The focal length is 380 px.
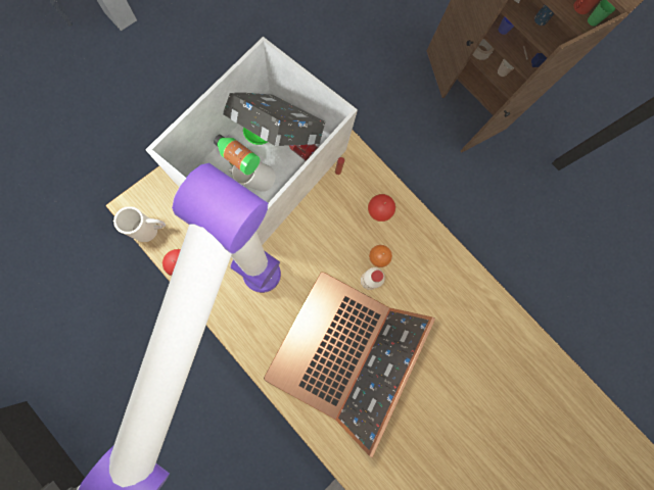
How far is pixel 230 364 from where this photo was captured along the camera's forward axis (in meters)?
1.887

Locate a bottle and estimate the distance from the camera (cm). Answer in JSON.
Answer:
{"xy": [237, 154], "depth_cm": 93.4}

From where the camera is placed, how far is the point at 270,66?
1026 mm

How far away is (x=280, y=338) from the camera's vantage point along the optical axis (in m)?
1.018

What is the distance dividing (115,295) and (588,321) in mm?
2481

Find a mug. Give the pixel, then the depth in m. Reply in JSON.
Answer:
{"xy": [133, 221], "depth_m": 1.030}

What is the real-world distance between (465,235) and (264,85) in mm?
1448

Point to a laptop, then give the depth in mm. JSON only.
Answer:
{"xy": [349, 357], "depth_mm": 1008}

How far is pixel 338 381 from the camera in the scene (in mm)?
994

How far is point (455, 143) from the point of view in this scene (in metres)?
2.223

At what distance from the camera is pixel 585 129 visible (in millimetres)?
2307

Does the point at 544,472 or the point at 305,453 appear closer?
the point at 544,472

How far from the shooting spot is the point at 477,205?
2.155 metres

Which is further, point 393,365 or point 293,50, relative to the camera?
point 293,50

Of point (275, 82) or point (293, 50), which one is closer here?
point (275, 82)

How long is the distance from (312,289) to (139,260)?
129.9 centimetres

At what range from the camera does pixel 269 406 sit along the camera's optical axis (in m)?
1.862

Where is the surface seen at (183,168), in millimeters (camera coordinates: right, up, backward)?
(-391, 207, -1040)

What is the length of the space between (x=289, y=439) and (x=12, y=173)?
1.973 metres

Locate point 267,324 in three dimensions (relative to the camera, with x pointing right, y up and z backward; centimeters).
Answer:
(-16.0, -21.2, -102.3)
